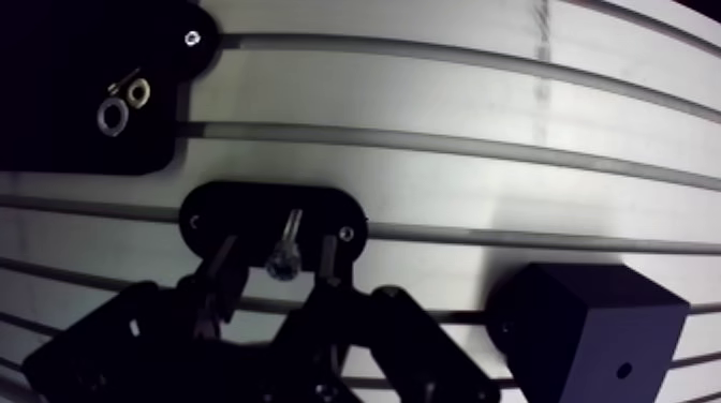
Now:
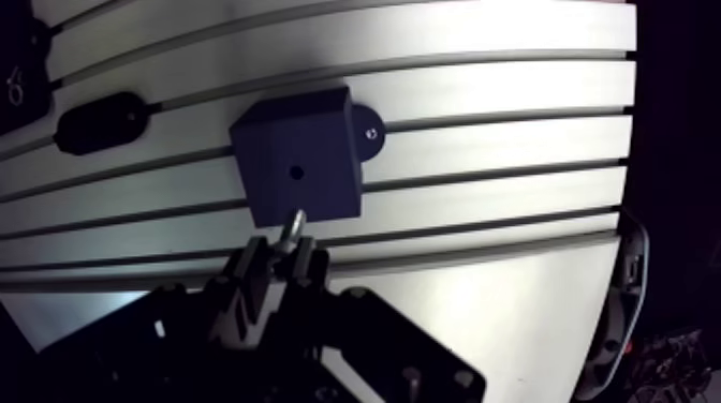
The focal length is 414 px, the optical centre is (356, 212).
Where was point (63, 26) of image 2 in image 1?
[241, 41]
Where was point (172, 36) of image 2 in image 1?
[448, 135]
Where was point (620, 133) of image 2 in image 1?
out of view
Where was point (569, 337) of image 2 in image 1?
out of view
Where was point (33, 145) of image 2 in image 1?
[108, 209]
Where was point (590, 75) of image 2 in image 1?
out of view
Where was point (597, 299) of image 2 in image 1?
out of view
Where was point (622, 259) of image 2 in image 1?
out of view
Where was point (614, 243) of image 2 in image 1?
out of view
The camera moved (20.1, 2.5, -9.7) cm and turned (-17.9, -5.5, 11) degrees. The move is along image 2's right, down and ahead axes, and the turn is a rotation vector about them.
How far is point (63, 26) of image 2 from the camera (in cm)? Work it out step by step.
Same point in image 1: (241, 41)
Lens distortion: too large to triangulate
Depth by eye ≈ 27.7 cm
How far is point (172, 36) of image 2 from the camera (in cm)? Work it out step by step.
Same point in image 1: (448, 135)
Lens distortion: too large to triangulate
Depth by eye ≈ 28.3 cm
